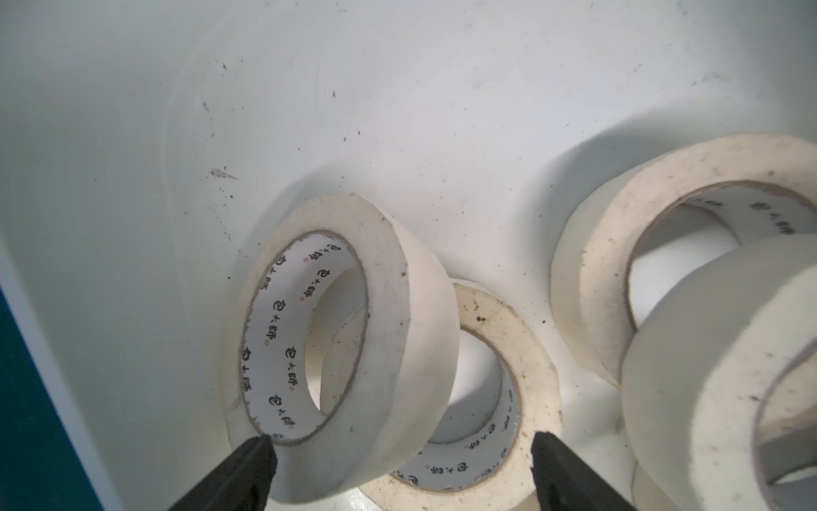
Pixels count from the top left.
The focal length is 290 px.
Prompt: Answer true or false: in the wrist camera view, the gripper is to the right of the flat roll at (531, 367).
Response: false

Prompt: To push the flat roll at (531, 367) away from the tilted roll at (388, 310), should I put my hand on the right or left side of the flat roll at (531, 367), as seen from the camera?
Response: left

